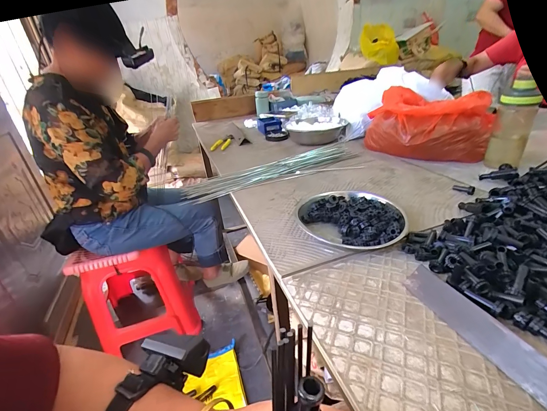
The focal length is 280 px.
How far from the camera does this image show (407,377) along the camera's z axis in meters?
0.269

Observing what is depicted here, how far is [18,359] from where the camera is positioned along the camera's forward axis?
22.9cm

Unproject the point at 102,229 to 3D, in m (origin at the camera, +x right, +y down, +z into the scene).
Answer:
(-0.572, 0.079, 0.939)

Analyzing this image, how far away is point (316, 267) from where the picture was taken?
1.369 ft

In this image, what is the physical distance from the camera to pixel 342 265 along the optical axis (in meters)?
0.418

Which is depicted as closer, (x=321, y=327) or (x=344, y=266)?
(x=321, y=327)

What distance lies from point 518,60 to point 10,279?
3033 mm

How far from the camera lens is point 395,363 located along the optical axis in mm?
282

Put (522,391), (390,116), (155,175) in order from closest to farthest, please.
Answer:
(522,391) < (390,116) < (155,175)

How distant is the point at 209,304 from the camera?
1.420 m

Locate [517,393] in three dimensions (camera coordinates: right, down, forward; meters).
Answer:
(0.218, 0.167, 0.250)

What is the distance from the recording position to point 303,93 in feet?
5.258

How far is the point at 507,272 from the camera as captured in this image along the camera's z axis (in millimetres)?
338

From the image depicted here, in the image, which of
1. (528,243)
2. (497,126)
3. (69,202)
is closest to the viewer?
(528,243)

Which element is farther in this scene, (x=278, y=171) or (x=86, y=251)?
(x=86, y=251)

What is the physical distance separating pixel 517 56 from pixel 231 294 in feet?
6.688

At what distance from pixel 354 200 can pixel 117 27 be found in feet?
3.004

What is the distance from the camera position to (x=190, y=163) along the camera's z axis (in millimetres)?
2815

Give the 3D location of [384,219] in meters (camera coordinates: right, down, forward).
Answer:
(0.188, 0.024, 0.474)

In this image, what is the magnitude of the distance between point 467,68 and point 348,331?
67.81 inches

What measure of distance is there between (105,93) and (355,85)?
3.328 ft

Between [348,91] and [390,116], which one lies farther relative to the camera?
[348,91]

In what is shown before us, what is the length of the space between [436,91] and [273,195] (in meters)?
0.752
